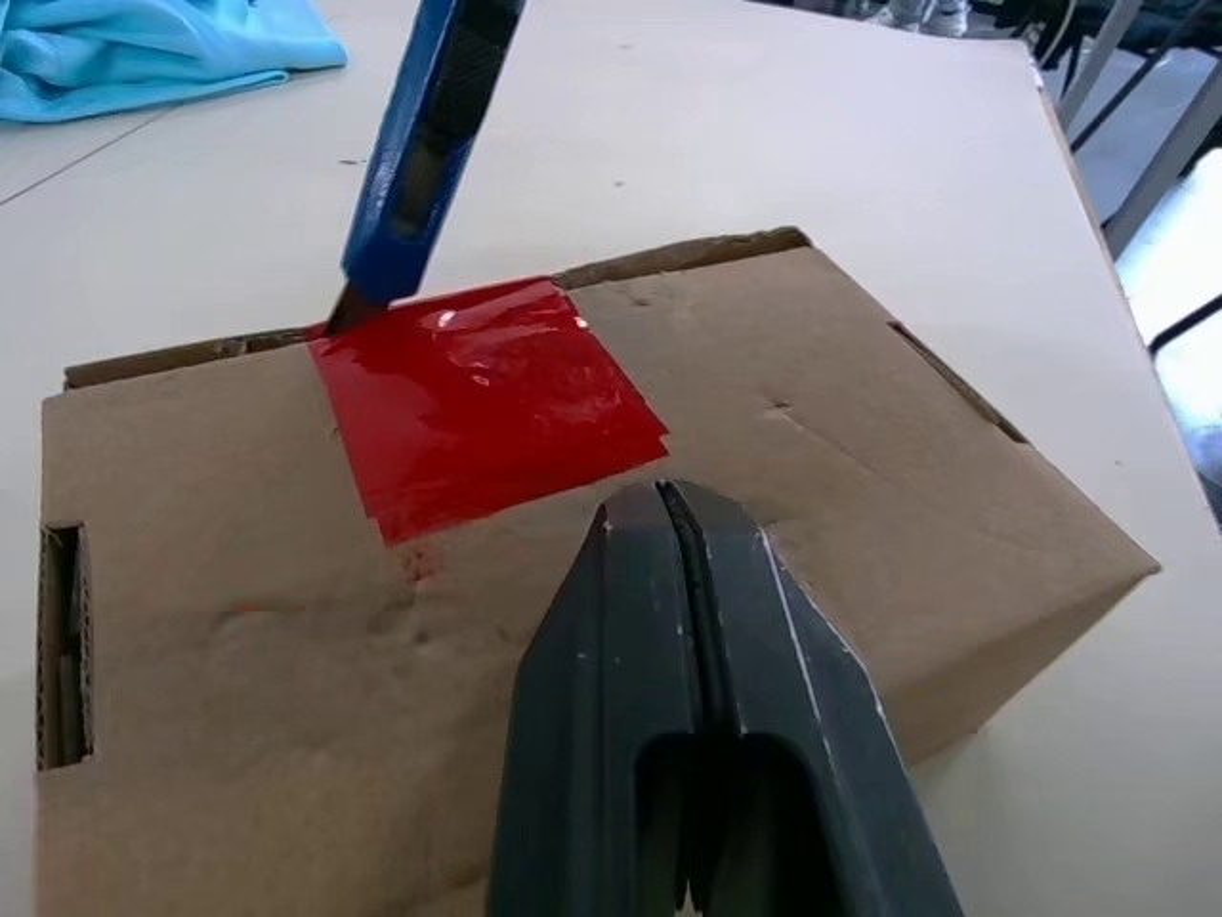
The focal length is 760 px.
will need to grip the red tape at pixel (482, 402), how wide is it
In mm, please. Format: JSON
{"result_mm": 46}
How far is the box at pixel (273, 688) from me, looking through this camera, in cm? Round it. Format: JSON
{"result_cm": 9}
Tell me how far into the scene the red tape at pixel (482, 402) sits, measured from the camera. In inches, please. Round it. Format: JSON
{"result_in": 5}
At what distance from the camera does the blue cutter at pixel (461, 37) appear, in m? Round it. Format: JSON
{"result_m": 0.11}
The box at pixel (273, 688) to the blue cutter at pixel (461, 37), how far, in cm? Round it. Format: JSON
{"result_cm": 9}
